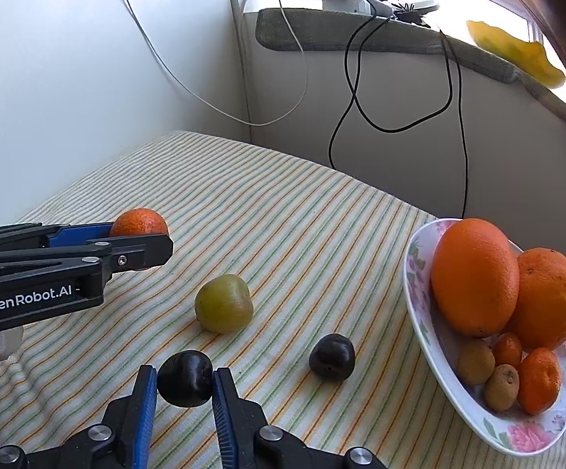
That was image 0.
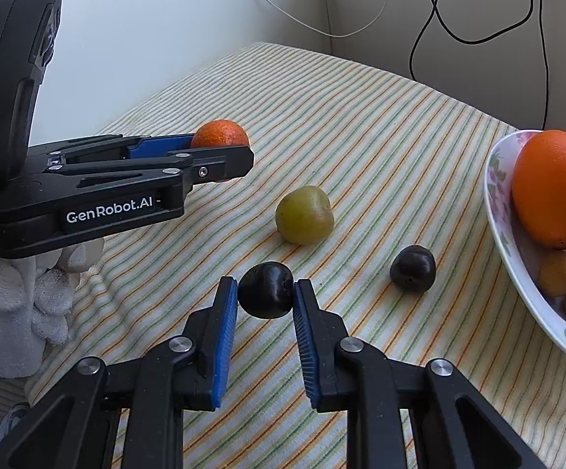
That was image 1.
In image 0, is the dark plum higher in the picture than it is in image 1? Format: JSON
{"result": "no"}

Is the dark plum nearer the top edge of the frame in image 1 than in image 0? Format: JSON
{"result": "yes"}

